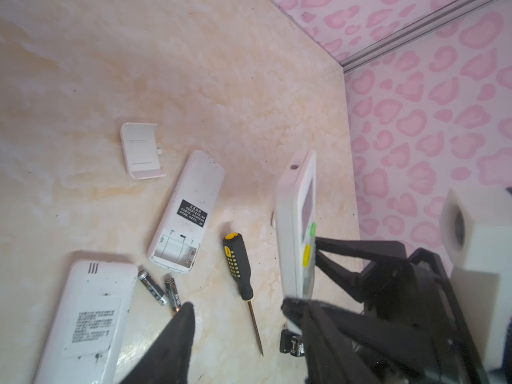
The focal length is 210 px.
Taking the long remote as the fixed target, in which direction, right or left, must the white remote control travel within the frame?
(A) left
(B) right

A

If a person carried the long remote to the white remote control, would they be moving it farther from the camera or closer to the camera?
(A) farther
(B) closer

B

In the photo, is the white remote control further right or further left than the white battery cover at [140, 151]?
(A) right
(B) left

A

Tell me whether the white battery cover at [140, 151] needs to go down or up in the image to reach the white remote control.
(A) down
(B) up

A

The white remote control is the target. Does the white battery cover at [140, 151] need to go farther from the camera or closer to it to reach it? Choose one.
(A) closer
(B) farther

A

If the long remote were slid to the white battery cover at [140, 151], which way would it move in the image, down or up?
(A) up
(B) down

A

